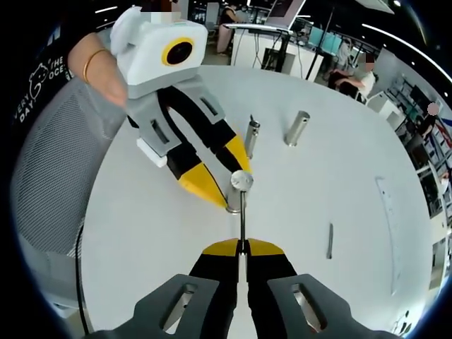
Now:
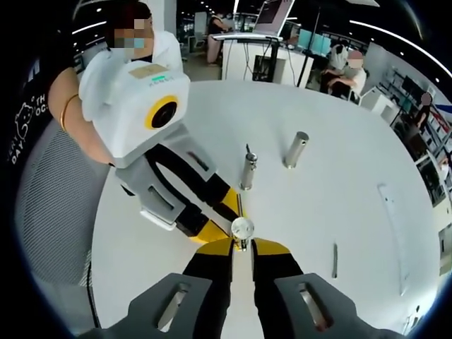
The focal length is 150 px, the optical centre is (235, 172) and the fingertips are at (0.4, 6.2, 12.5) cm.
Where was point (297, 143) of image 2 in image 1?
[298, 121]
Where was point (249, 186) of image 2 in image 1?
[250, 156]
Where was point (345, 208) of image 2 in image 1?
[341, 191]
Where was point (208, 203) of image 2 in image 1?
[212, 150]
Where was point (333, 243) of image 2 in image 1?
[329, 222]
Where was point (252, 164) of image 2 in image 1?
[255, 131]
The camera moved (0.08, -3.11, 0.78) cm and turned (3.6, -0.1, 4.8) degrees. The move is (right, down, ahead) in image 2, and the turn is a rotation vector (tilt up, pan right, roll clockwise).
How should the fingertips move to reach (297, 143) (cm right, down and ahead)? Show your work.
In image 1: (298, 121)
Lens distortion: too large to triangulate
Depth by eye ≈ 20.0 cm
Right of the camera ≈ 8.9 cm
Down from the camera ≈ -4.2 cm
Offset = (right, down, depth) - fingertips = (8.9, -4.2, 20.0) - (0.4, 6.2, 12.5) = (8.5, -10.4, 7.5) cm
Would the fingertips close on that exact spot? no
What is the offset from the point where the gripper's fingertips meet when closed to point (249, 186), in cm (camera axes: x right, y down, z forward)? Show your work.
In image 1: (250, 156)
Lens distortion: small
Without the rotation = (250, 156) rotated by (-3.6, 0.1, -4.8) degrees = (249, 164)
Disparity in y = 164 - 186 = -22 px
Pixels from centre = 164 - 172 = -8 px
Depth = (focal length × move down - pixels from centre × move ahead) / disparity = (150 × (-3.11) - (-8) × 0.78) / (-22) = (-466.5 - (-6.24)) / (-22) = -460.26 / (-22) = 20.9 cm
Right of the camera = (x - centre x) × depth / focal length = (249 - 235) × 20.9 / 150 = 2.0 cm
Down from the camera = (y - centre y) × depth / focal length = (186 - 172) × 20.9 / 150 = 2.0 cm
Offset = (right, down, depth) - fingertips = (2.0, 2.0, 20.9) - (0.4, 6.2, 12.5) = (1.6, -4.2, 8.4) cm
Would the fingertips close on that exact spot? no
